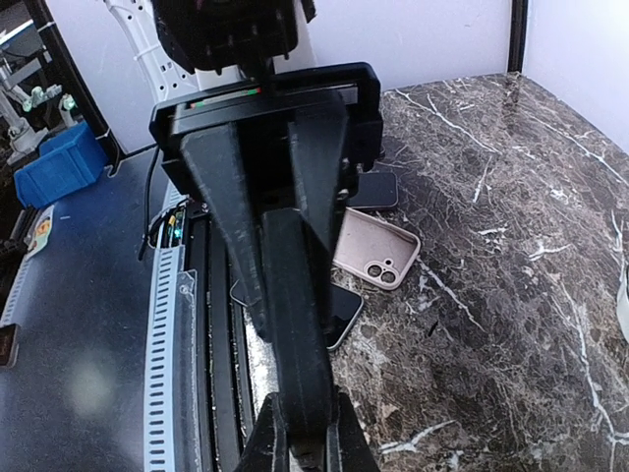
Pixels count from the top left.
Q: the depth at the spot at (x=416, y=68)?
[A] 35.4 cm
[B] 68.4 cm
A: [B] 68.4 cm
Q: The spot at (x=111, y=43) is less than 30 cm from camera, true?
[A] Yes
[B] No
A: [B] No
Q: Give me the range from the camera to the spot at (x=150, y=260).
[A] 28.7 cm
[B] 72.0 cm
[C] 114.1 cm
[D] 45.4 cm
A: [D] 45.4 cm
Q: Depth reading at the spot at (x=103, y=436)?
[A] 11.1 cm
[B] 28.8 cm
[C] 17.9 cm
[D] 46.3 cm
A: [B] 28.8 cm
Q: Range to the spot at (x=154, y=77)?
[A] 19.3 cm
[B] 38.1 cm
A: [B] 38.1 cm
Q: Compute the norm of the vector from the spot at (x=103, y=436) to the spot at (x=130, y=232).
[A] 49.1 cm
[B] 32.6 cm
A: [B] 32.6 cm
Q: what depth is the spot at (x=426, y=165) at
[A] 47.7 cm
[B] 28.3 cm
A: [A] 47.7 cm
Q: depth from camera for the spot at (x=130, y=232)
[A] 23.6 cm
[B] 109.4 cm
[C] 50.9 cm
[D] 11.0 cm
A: [C] 50.9 cm
